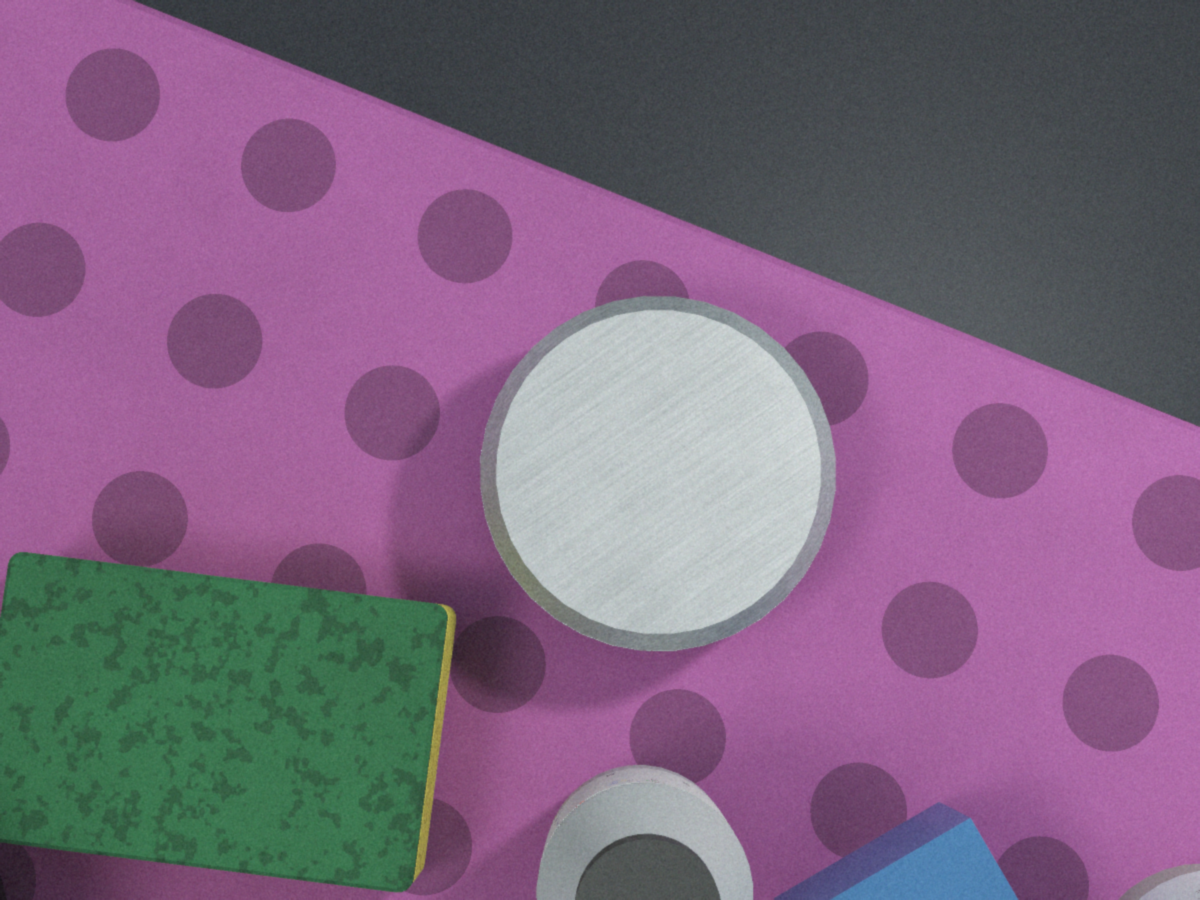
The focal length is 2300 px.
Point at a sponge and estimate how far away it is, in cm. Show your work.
Pixel: (220, 721)
Edges: (196, 866), (233, 578)
Size in the image = √((233 − 196)² + (866 − 578)²) = 290 px
True size ≈ 6.7 cm
Depth = focal length × true size ÷ size in the image = 2300 × 6.7 ÷ 290 = 53.1 cm
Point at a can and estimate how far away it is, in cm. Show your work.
Pixel: (658, 473)
Edges: (480, 473), (835, 473)
Size in the image = 835 − 480 = 355 px
True size ≈ 8.4 cm
Depth = focal length × true size ÷ size in the image = 2300 × 8.4 ÷ 355 = 54.4 cm
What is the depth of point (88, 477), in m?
0.58
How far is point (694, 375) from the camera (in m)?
0.55
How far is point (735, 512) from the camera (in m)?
0.54
